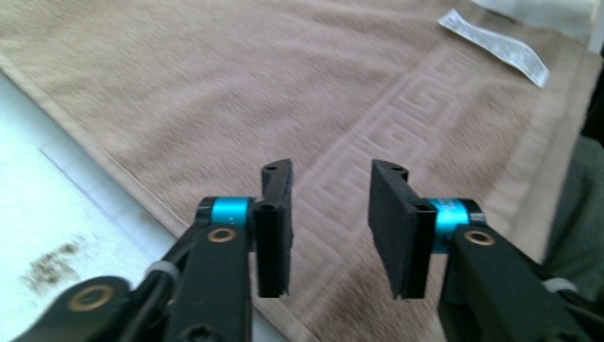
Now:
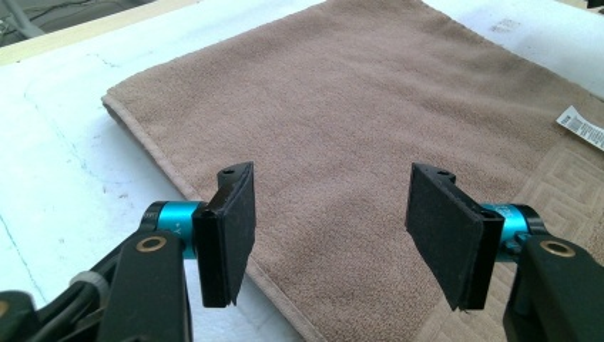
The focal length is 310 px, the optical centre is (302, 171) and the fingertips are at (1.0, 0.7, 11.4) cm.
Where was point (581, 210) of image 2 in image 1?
[454, 93]
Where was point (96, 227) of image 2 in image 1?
out of view
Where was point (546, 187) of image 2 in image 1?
[424, 78]
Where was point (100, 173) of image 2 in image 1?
out of view
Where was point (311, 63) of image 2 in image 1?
out of view
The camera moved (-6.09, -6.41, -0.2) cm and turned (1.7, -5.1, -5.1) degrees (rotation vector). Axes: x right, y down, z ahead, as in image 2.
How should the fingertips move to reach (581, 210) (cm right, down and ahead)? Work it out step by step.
Match in image 1: (454, 93)
Lens distortion: small
Without the rotation = (454, 93) rotated by (-1.7, 5.1, 5.1) degrees = (495, 115)
Disparity in y = 115 - 210 = -95 px
Pixels from centre = 115 - 171 = -56 px
Depth = (focal length · move down - pixels from centre · move ahead) / disparity = (310 · (-6.41) - (-56) · (-0.2)) / (-95) = (-1987.1 - 11.2) / (-95) = -1998.3 / (-95) = 21.0 cm
Right of the camera ≈ 19.1 cm
Down from the camera ≈ 2.7 cm
From the fingertips = (right, down, depth) - fingertips = (19.1, 2.7, 21.0) - (1.0, 0.7, 11.4) = (18.1, 2.0, 9.6) cm
Is that point where the fingertips would close? no
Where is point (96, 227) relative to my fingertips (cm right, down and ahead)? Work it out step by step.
Match in image 1: out of view, so can't triangulate
Depth by eye ≈ 18.9 cm
Right of the camera ≈ -12.7 cm
Down from the camera ≈ 3.5 cm
From the fingertips = (right, down, depth) - fingertips = (-12.7, 3.5, 18.9) - (1.0, 0.7, 11.4) = (-13.7, 2.8, 7.5) cm
Is that point where the fingertips would close? no
